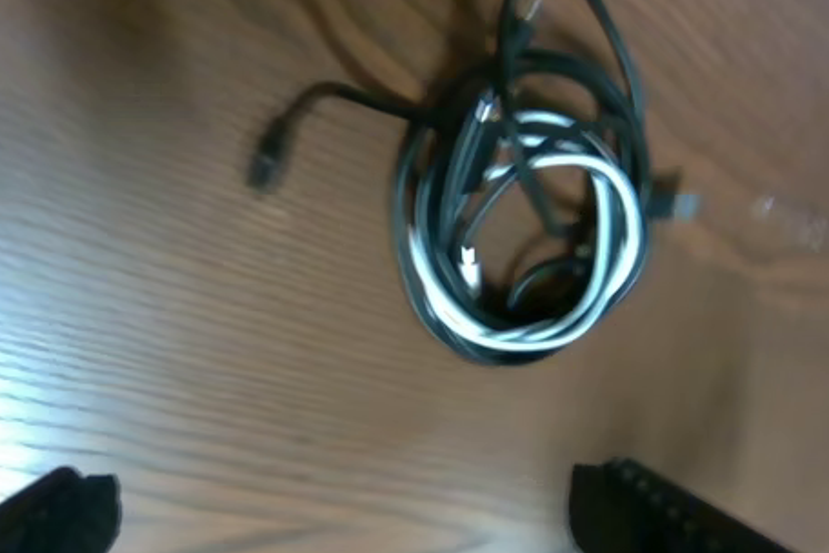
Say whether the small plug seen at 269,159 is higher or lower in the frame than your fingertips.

The small plug seen at 269,159 is higher in the frame.

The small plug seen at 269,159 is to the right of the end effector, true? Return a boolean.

false

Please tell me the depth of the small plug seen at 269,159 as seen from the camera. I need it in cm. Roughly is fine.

Roughly 20 centimeters from the viewpoint.

